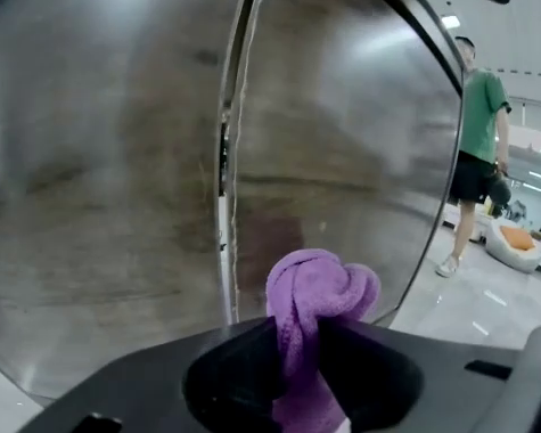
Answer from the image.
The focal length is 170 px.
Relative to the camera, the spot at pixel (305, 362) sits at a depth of 7.5 centimeters.
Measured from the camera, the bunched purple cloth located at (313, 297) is 8.2 centimeters away.
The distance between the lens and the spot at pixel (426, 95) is 14.0 centimeters.
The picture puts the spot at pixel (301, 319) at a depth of 7.9 centimeters.
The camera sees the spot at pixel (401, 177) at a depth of 16.7 centimeters.
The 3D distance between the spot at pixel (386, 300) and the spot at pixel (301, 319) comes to 29.3 centimeters.
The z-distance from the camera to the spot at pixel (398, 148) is 15.1 centimeters.
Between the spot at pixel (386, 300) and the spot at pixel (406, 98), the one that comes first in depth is the spot at pixel (406, 98).
